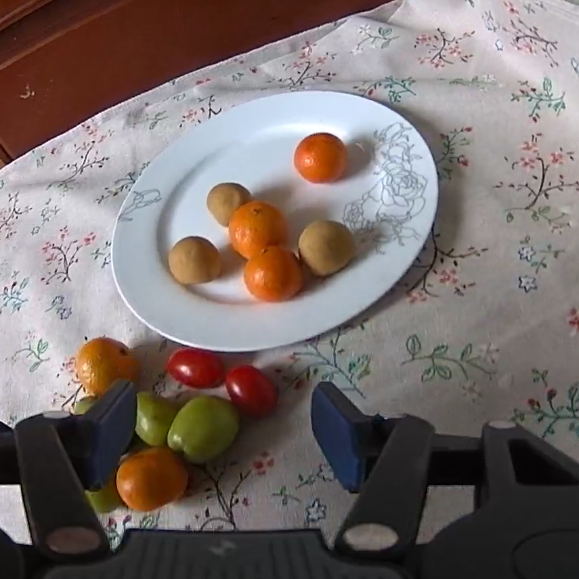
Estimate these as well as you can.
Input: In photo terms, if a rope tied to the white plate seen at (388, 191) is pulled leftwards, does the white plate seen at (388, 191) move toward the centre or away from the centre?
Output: toward the centre
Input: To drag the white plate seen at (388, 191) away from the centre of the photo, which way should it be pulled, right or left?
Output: right
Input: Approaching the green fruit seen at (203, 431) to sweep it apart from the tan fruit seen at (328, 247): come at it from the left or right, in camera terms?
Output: right
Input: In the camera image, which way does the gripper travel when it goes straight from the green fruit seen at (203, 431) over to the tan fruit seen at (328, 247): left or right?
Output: right
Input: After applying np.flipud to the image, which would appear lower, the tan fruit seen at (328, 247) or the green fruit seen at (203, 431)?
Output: the tan fruit
